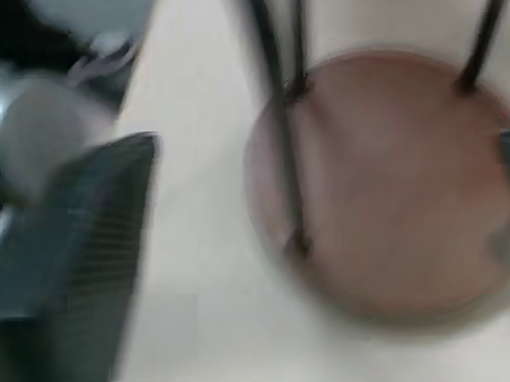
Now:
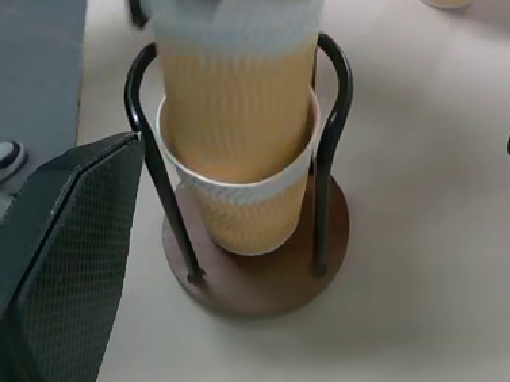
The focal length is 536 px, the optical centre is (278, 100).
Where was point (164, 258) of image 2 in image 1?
[232, 216]
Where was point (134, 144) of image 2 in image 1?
on the gripper
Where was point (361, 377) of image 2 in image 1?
out of view
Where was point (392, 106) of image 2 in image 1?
out of view
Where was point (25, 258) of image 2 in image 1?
on the gripper
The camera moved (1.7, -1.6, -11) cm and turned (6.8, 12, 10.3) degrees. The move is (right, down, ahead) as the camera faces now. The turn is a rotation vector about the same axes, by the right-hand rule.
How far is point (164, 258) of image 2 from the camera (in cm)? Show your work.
Same point in image 1: (232, 216)
Lens distortion: small
With the camera's turn undone = (232, 216) rotated by (-6.8, -12, -10.3) degrees = (141, 308)
Parallax in y = 308 - 258 = 50 px
Pixels from centre = 308 - 100 = 208 px
Depth = (focal length × move down - pixels from centre × move ahead) / parallax = (536 × (-1.6) - 208 × (-11)) / 50 = (-857.6 - (-2288)) / 50 = 1430.4 / 50 = 28.6 cm
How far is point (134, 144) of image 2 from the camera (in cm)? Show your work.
Same point in image 1: it moves with the camera, so can't triangulate
Depth ≈ 9.8 cm
